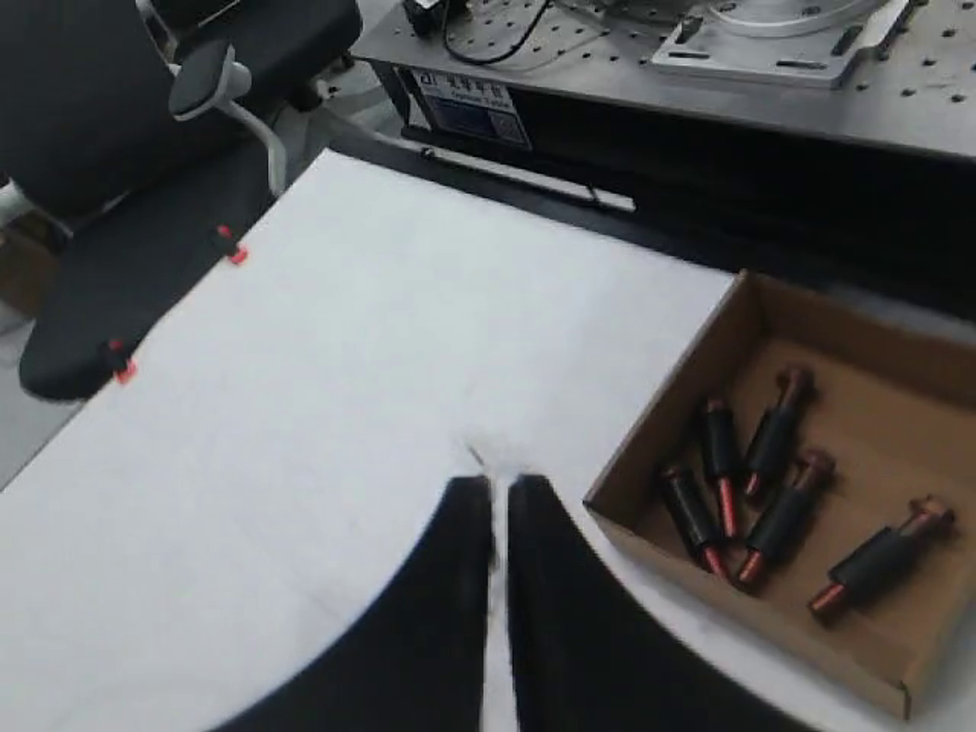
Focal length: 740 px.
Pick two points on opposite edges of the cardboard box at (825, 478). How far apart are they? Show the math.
Real size ≈ 15.1 cm
Edge pixels: (739, 621), (914, 332)
Size in pixels = √((914 − 739)² + (621 − 332)²) = 338 px
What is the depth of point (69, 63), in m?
1.325
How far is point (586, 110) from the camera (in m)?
0.532
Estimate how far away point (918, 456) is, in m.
0.349
